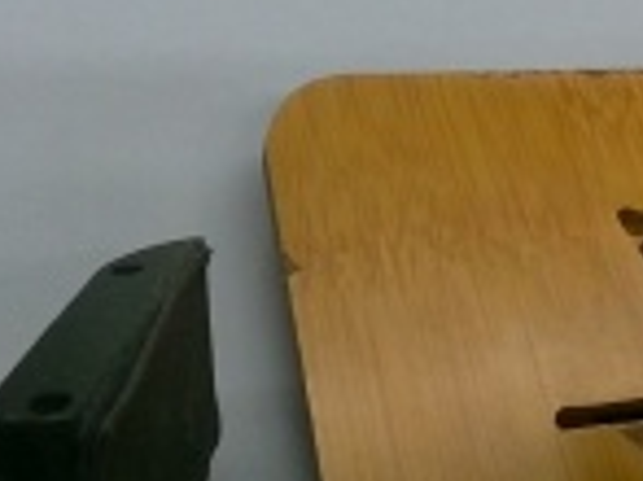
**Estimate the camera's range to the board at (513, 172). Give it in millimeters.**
139 millimeters

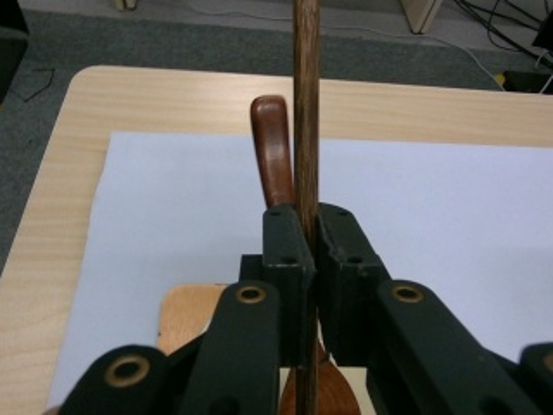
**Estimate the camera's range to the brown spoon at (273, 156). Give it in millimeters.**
143 millimeters

